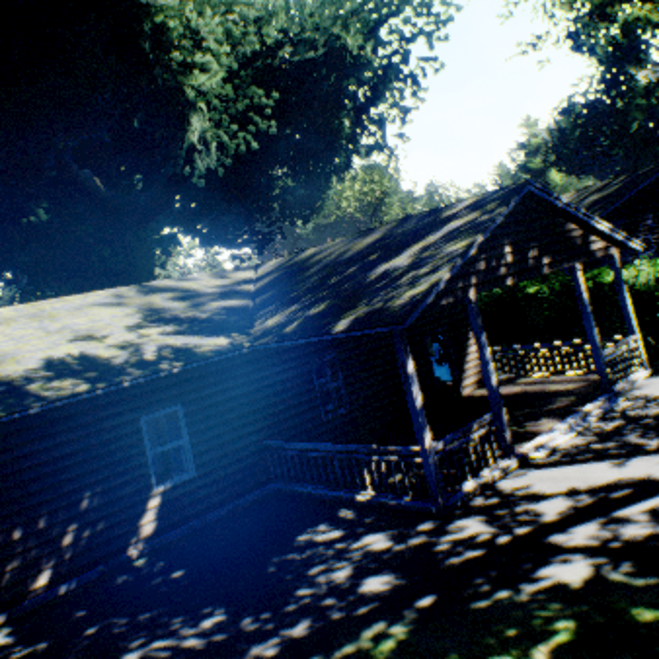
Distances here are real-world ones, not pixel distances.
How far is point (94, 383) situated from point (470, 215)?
29.2 ft

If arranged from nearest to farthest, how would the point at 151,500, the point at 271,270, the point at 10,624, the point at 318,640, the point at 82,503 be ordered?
the point at 318,640
the point at 10,624
the point at 82,503
the point at 151,500
the point at 271,270

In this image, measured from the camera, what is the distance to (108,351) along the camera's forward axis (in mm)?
13251

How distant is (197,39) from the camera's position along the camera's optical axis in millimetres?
18128

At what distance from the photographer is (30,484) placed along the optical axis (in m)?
11.7

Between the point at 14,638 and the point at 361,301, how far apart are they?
8.38m

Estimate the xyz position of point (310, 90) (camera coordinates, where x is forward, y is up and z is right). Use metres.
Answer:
(24.21, 9.76, -0.79)

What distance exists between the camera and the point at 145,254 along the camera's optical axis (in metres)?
28.4

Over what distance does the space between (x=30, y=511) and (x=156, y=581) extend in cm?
267

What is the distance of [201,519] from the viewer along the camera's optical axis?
14059mm

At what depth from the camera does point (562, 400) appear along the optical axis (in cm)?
1772

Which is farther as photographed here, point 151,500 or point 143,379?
point 151,500

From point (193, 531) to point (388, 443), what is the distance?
5662 mm

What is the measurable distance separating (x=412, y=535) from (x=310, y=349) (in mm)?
6475

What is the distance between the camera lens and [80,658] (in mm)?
9620

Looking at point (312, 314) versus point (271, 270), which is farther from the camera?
point (271, 270)

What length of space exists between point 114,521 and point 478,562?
279 inches

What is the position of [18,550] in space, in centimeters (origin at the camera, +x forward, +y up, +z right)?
(1154, -391, -566)

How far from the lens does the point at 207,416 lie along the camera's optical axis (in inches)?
571

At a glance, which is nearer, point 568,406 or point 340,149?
point 568,406

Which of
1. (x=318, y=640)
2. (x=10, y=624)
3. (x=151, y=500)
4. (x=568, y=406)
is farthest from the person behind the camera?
(x=568, y=406)

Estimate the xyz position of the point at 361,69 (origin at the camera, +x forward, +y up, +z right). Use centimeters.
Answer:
(2241, 983, 117)

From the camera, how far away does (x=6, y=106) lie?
19.8m
